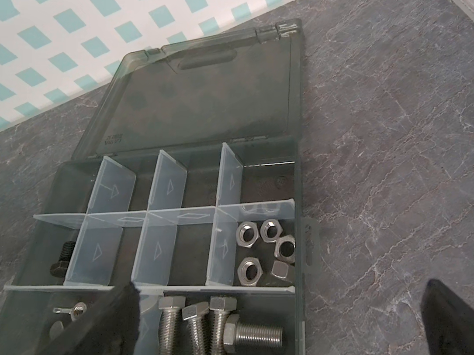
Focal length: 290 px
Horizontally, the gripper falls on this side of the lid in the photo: right
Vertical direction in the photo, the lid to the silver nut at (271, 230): down.
